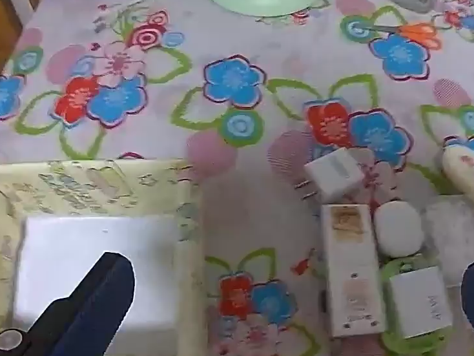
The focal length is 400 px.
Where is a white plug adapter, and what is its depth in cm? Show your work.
Position in the image: (332, 176)
Endpoints: (317, 158), (340, 198)
Size in pixels = sqrt((340 - 317)^2 + (198 - 158)^2) = 46 px
Real size: about 4.4 cm
Distance = focal length * real size / size in pixels = 400 * 4.4 / 46 = 38.3 cm
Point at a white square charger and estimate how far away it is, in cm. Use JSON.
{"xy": [420, 301], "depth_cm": 30.4}
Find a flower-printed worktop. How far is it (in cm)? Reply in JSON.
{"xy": [226, 53], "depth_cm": 47.4}
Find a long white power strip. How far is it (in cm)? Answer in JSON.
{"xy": [353, 272], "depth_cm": 32.3}
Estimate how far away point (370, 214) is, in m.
0.379
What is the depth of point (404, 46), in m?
0.514
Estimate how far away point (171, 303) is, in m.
0.308
